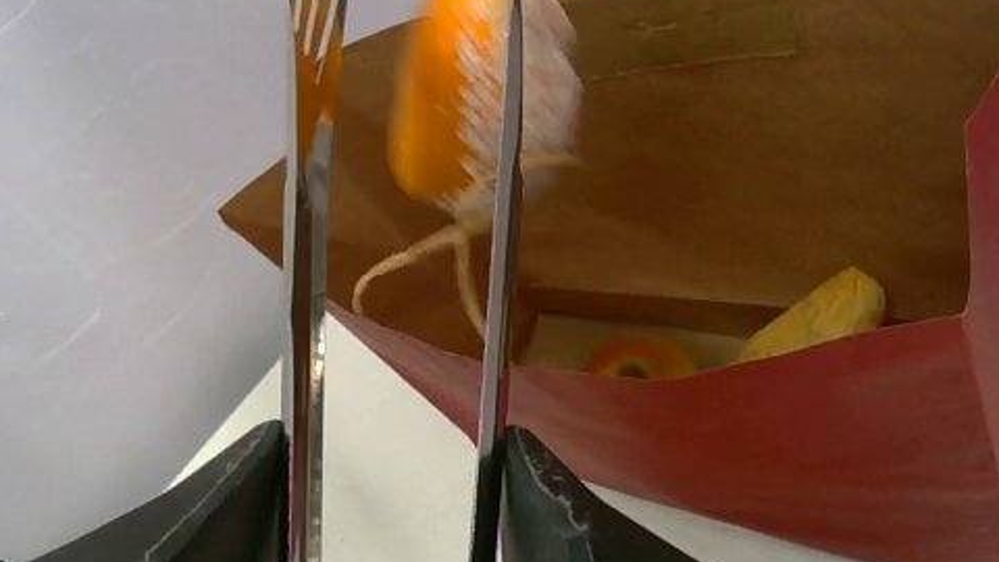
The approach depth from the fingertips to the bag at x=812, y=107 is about 7.7 inches.
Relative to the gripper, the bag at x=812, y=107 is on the right.
